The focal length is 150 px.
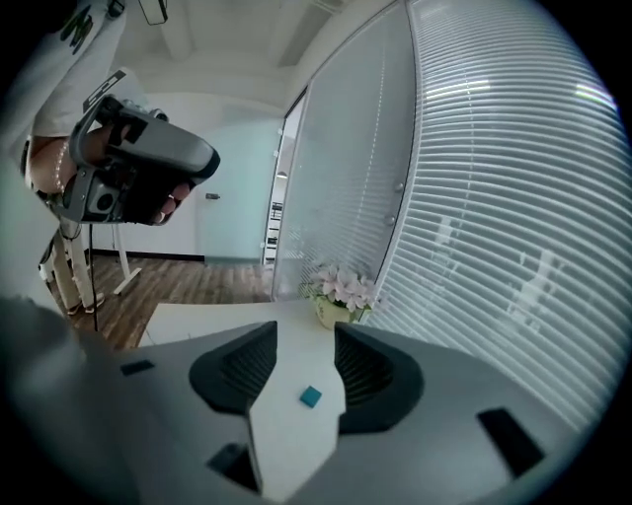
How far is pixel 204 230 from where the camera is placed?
187.9cm

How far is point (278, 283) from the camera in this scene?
54.53 inches

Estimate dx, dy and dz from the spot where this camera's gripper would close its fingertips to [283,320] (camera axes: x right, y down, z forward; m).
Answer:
(-0.068, 0.149, 0.303)

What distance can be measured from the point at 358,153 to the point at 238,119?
2090 millimetres

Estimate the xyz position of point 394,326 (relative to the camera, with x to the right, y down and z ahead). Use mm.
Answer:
(256, 230, 386)

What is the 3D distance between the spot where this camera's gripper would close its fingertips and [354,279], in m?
0.276

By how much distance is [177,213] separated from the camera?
5.368 ft

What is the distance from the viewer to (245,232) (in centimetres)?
213.7

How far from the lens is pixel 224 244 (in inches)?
81.28

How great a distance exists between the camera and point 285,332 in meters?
0.366

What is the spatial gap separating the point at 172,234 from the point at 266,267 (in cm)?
152.0

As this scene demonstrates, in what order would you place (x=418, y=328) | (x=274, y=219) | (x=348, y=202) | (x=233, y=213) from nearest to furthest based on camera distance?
(x=418, y=328)
(x=348, y=202)
(x=233, y=213)
(x=274, y=219)

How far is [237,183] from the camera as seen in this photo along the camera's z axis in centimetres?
186.0

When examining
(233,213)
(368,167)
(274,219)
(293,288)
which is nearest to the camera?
(368,167)

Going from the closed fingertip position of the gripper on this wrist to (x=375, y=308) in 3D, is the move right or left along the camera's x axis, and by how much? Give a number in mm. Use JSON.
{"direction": "right", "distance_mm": 180}

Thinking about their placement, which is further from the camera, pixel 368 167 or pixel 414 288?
pixel 368 167

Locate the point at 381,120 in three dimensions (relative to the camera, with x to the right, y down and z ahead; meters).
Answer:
(0.269, -0.486, 0.419)

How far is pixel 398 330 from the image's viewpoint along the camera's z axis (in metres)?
0.372

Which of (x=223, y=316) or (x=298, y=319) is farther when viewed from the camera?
(x=298, y=319)

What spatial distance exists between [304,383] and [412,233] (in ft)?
1.473

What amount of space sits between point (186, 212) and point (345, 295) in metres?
2.330

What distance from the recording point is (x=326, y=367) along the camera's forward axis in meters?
0.288

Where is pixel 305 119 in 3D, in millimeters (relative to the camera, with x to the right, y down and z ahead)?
(-33, -1124, 1035)

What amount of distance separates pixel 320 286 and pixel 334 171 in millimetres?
583

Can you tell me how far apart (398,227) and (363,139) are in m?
0.404

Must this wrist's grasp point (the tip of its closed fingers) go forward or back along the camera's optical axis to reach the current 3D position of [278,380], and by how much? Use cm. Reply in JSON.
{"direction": "forward", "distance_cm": 13.4}

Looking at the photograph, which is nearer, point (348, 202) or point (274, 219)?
point (348, 202)
